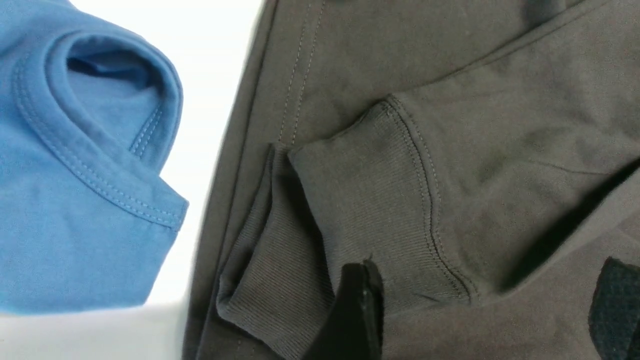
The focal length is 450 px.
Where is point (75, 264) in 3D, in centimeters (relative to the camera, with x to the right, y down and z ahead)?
(-9.1, 2.9, 16.8)

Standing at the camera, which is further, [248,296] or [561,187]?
[561,187]

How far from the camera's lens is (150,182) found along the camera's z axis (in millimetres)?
181

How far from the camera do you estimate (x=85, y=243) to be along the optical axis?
6.66 inches

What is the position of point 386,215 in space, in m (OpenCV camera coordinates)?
(0.031, 0.014, 0.212)

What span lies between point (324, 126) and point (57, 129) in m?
0.11

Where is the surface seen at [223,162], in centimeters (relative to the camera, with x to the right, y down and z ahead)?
(-4.3, -1.0, 19.9)

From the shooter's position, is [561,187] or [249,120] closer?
[249,120]

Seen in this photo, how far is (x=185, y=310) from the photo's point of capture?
190mm

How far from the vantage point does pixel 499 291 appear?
0.22 m

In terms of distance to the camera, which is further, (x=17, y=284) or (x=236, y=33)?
(x=236, y=33)

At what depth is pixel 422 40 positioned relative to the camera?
22.8 centimetres

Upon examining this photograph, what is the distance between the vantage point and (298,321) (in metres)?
0.20

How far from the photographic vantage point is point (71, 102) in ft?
0.52

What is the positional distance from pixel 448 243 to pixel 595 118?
4.43 inches

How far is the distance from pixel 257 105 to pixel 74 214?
8.6cm

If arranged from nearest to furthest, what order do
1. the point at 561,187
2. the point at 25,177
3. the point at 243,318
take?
the point at 25,177 < the point at 243,318 < the point at 561,187

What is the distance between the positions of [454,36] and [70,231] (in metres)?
0.20

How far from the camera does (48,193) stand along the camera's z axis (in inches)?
6.37

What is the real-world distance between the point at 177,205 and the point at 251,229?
32mm

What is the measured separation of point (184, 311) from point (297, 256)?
0.05 meters

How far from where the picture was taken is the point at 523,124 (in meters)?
0.24

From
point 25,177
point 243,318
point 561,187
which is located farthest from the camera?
point 561,187
